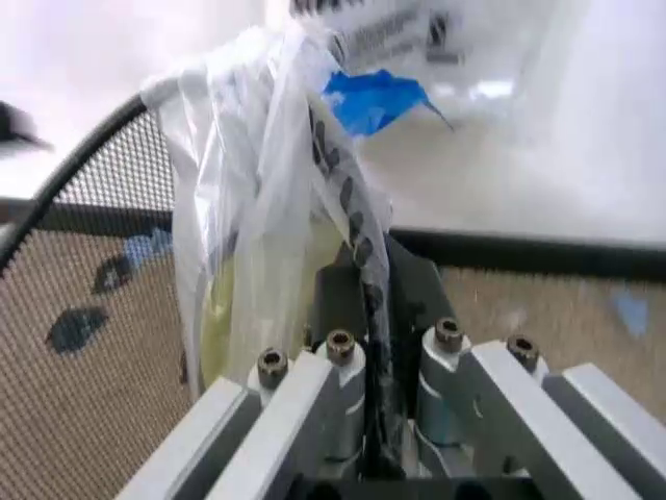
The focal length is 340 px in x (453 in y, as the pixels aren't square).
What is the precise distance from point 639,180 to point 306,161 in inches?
17.79

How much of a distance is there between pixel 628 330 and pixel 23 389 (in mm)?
806

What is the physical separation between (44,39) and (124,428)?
15.01 inches

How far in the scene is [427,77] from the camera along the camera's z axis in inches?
13.26

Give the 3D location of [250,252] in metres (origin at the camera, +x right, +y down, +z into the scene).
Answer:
(-0.032, 0.000, 0.133)

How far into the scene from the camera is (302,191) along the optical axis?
12.4 cm

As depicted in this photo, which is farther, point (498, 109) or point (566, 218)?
point (566, 218)

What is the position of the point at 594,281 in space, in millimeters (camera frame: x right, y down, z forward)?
(369, 29, 465)

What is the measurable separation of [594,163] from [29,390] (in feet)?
2.446

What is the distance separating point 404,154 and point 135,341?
42.1 centimetres

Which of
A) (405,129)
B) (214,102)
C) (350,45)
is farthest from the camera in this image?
(405,129)

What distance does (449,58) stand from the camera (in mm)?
325

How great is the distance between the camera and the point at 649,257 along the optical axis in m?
0.436

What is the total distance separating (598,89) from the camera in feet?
1.115

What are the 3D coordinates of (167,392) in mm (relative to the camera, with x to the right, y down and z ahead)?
(-213, 135, 437)

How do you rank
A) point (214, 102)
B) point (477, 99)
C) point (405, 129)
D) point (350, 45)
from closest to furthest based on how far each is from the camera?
point (214, 102) → point (350, 45) → point (477, 99) → point (405, 129)

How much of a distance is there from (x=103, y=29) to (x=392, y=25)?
1.144 ft

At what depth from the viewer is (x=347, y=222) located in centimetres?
11.4

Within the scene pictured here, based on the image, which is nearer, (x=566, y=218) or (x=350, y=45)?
(x=350, y=45)

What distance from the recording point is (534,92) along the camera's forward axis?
1.154 ft

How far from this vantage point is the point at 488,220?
0.451m

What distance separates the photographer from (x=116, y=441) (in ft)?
1.336

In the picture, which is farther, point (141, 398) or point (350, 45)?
point (141, 398)
